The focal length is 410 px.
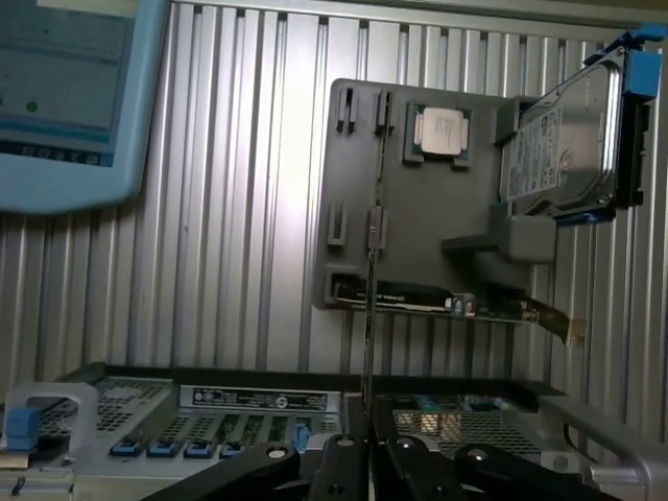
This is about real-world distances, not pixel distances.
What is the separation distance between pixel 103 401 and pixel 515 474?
312 millimetres

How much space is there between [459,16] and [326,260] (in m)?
0.276

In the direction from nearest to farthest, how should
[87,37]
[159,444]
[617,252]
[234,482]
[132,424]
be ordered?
[234,482]
[159,444]
[132,424]
[87,37]
[617,252]

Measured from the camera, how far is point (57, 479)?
0.211 meters

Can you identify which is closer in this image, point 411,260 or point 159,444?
point 159,444

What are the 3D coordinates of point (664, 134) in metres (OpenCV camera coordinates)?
(0.341, -0.125, 0.418)

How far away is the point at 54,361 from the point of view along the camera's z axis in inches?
14.56

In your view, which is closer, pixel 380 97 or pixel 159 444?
pixel 159 444

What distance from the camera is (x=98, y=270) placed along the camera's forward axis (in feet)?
1.236

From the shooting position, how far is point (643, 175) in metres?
0.416

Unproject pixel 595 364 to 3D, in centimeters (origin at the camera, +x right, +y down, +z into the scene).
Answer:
(26.1, 10.9, 40.5)

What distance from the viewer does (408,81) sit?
39.8 centimetres

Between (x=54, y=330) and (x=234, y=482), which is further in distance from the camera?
(x=54, y=330)

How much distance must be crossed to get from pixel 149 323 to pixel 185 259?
0.219ft

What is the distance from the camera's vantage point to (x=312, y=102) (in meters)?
0.392

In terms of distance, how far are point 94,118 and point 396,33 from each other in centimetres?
28.8

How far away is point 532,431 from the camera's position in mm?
315

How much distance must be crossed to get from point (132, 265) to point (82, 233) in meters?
0.054

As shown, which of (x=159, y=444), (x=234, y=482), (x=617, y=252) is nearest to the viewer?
(x=234, y=482)

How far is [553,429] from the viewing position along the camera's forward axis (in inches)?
12.74

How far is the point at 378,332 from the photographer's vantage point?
0.392m

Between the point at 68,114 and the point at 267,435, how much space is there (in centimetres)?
31.4

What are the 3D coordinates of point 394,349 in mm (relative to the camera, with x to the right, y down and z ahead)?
(58, 90, 393)
